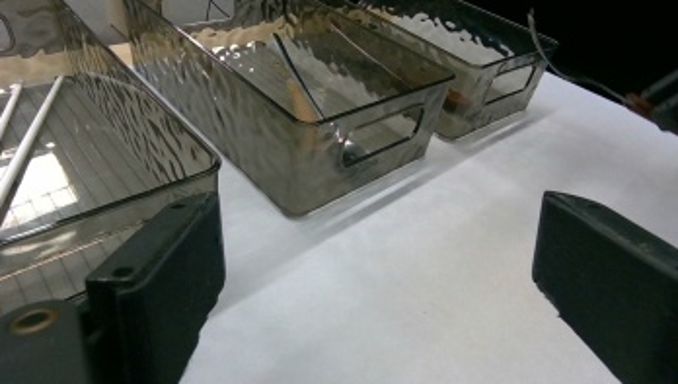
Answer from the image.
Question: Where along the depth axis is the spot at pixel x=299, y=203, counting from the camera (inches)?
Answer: I'd say 11.0 inches.

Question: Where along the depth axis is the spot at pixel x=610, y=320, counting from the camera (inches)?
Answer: I'd say 2.9 inches.

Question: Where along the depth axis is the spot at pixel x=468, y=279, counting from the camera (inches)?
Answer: I'd say 10.6 inches.

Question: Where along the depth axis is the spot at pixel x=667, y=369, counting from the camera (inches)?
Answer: I'd say 2.5 inches.

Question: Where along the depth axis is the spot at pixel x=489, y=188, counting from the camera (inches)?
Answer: I'd say 13.7 inches.

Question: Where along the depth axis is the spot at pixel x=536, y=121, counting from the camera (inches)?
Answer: I'd say 17.8 inches.

